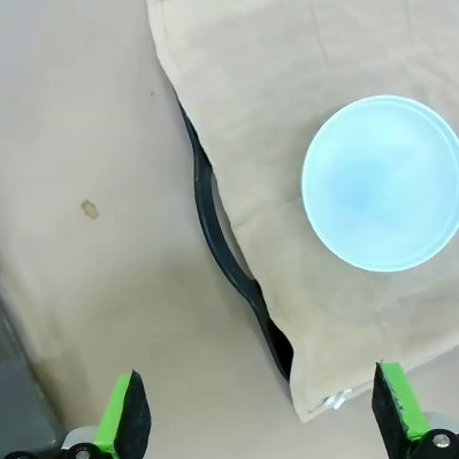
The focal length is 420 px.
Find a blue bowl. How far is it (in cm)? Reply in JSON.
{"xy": [385, 173], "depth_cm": 25.6}
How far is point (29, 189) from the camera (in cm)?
28.4
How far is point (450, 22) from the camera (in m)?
0.285
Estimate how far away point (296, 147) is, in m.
0.294
